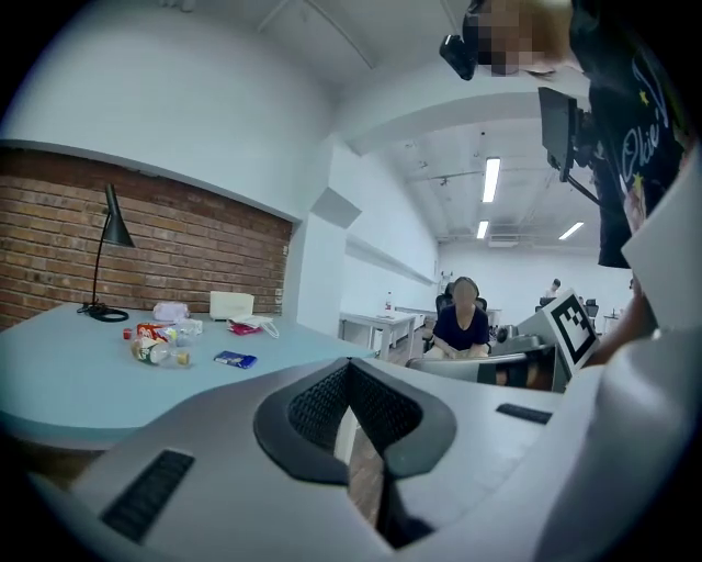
Tell me which of the spot at pixel (292, 225) and the spot at pixel (479, 173) is more distant from the lens.
The spot at pixel (479, 173)
Nearer to camera: the spot at pixel (363, 300), or the spot at pixel (462, 306)?
The spot at pixel (462, 306)
How much is the distance from the spot at pixel (363, 300) to the spot at pixel (227, 302)?
1.490 m
If I'm looking through this camera, how far away is the spot at pixel (421, 257)?
3.489 m
Distance of the spot at pixel (227, 302) from the lens?
0.655 m
How far into the scene is the spot at pixel (204, 301), counting from the camera?
0.722 m
Determine the distance from the spot at pixel (204, 301) to the spot at pixel (292, 225).
0.763 m
Please determine how far apart the spot at pixel (479, 173) and the spot at pixel (421, 257) are.
2.010 m
